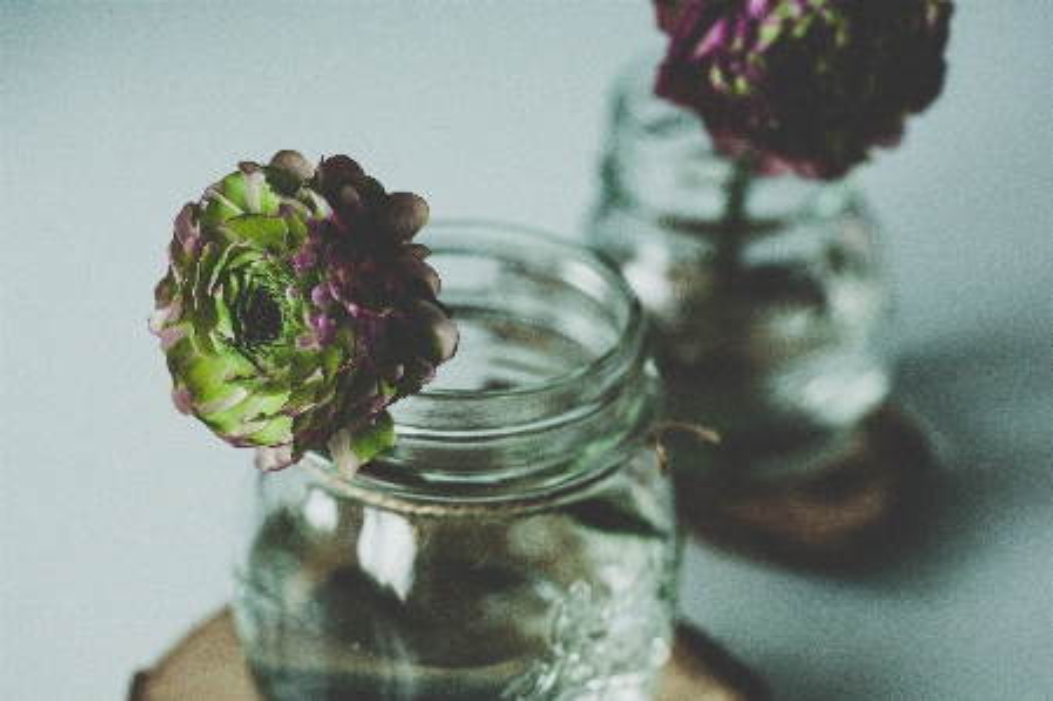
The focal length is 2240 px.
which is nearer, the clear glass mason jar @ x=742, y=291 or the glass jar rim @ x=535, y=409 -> glass jar rim
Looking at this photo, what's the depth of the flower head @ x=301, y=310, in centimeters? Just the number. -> 42.2
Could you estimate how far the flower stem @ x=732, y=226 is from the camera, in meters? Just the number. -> 0.572
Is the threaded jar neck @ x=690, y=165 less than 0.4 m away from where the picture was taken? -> no
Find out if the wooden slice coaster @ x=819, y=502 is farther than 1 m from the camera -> no
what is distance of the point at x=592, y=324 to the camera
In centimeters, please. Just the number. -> 50.7
